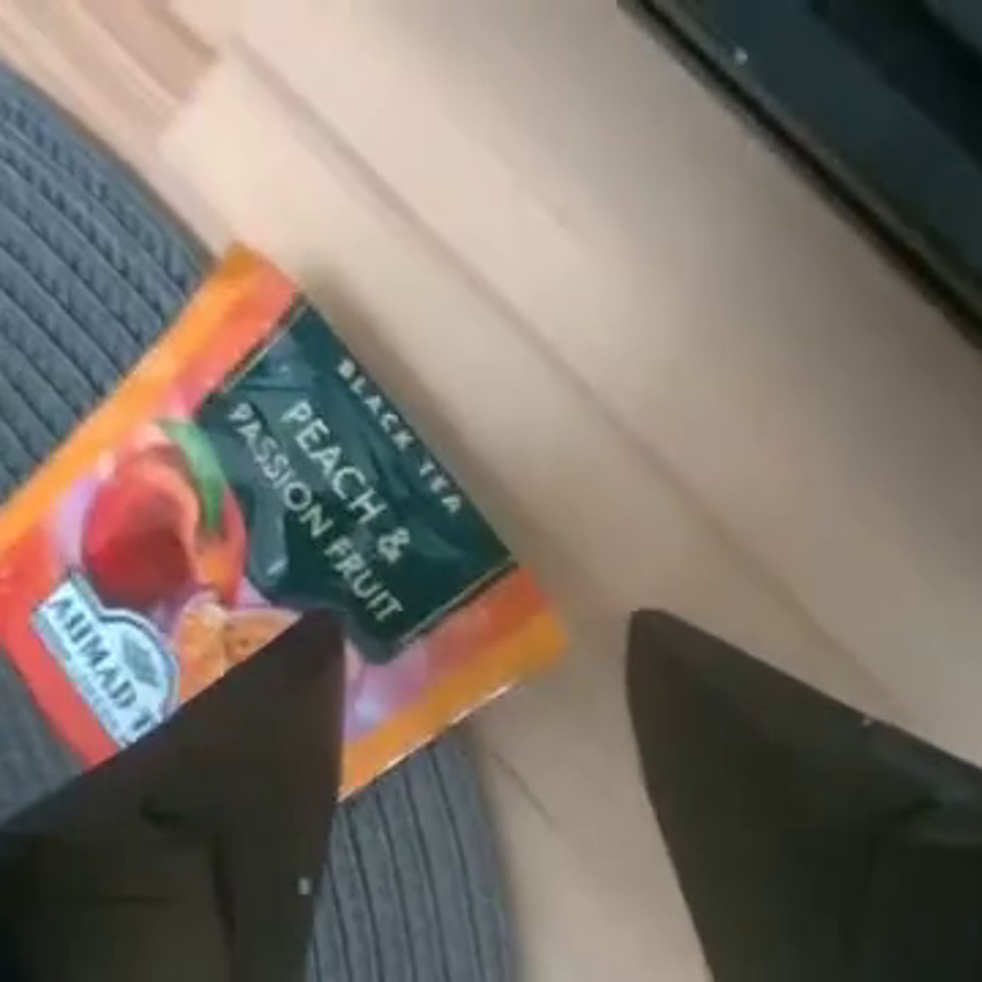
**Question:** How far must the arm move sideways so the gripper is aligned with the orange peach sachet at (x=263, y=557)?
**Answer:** 3.1cm left, more or less.

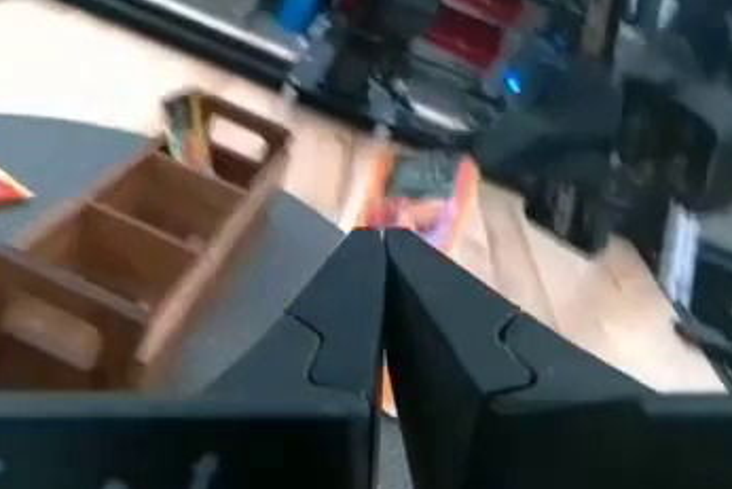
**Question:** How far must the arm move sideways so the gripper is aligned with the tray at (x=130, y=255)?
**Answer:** 10.6cm left, more or less.

